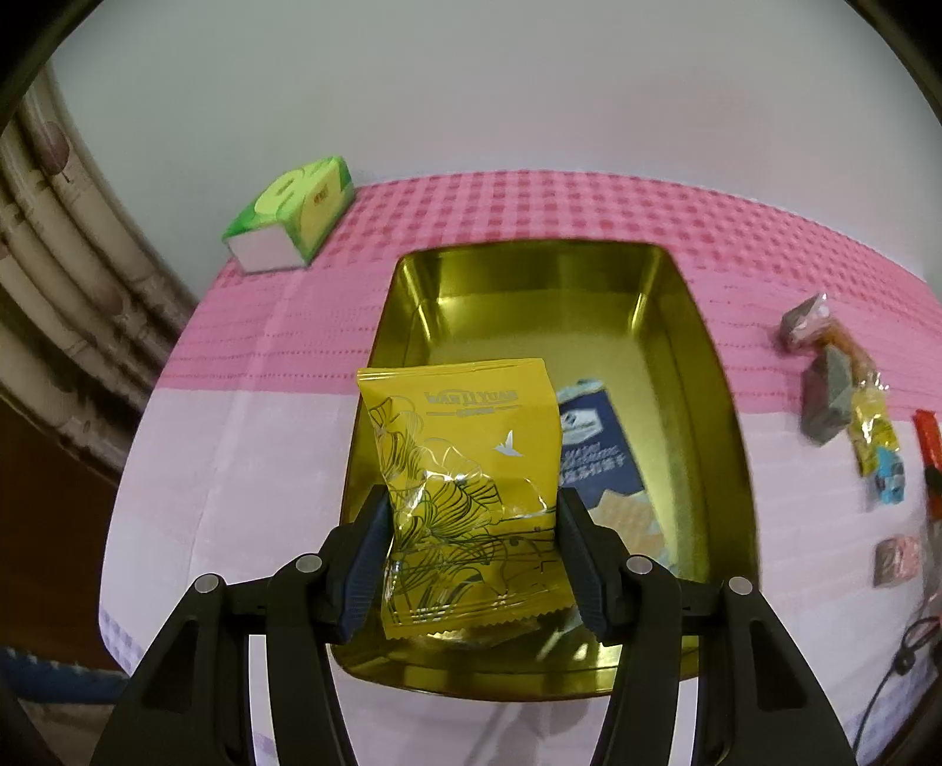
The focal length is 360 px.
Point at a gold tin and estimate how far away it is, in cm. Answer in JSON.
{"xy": [725, 425], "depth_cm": 14.2}
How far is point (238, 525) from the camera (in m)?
0.192
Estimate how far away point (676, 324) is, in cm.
19.6
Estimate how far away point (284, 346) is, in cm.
26.2
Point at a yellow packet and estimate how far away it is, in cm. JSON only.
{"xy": [465, 495], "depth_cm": 10.5}
